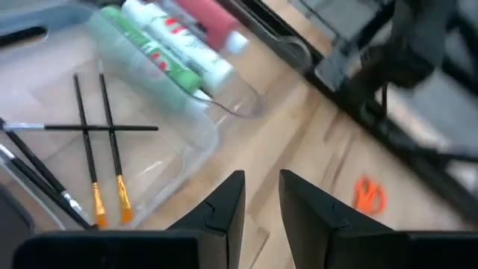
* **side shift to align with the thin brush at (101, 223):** 142 mm left
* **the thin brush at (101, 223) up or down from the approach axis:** down
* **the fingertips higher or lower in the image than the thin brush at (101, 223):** higher
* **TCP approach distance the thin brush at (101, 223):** 89 mm
